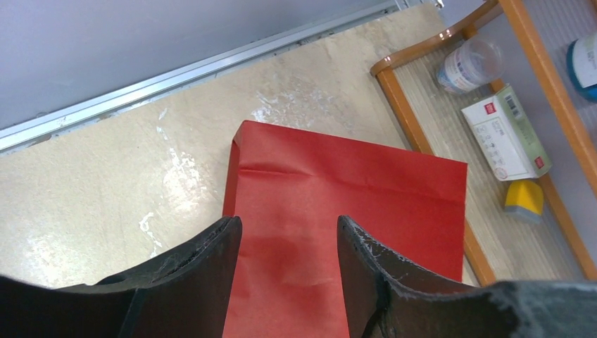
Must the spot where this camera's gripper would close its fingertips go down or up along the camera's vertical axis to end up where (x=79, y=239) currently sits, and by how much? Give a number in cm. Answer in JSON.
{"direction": "down", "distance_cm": 3.7}

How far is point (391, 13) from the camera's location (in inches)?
16.51

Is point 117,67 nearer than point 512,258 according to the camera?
Yes

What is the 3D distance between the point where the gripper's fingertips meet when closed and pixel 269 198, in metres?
0.10

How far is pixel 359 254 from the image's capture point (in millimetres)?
94

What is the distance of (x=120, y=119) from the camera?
297 millimetres

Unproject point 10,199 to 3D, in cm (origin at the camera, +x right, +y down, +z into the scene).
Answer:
(-25.4, 2.4, 26.1)

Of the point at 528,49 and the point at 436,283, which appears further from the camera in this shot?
the point at 528,49

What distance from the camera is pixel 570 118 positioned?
0.26 meters

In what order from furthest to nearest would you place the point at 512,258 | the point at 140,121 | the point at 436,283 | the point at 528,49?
the point at 512,258
the point at 140,121
the point at 528,49
the point at 436,283

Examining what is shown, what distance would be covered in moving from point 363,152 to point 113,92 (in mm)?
270

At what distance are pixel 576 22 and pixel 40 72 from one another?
514 mm

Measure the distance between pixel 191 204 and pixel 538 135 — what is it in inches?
17.79

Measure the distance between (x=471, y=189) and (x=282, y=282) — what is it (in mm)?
311

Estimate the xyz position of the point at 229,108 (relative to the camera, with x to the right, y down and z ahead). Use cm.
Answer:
(-8.0, -6.9, 33.1)

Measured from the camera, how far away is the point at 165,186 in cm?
30.1

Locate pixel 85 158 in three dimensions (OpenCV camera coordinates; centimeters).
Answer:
(-20.5, -1.3, 28.3)

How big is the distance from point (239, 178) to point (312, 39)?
252 millimetres

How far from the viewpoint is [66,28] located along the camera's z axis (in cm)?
23.6

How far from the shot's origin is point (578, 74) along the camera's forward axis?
0.883ft

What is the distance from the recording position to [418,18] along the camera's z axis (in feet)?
1.42

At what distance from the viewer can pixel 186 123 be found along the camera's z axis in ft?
1.03

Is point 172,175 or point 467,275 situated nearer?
point 172,175

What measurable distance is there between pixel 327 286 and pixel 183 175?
0.18 m

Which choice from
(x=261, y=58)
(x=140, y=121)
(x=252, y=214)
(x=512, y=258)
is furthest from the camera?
(x=512, y=258)

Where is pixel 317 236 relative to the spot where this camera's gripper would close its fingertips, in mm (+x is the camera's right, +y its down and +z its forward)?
(19, 28, 95)

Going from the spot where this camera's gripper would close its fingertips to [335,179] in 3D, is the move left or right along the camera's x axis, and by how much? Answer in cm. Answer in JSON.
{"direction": "right", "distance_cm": 3.5}
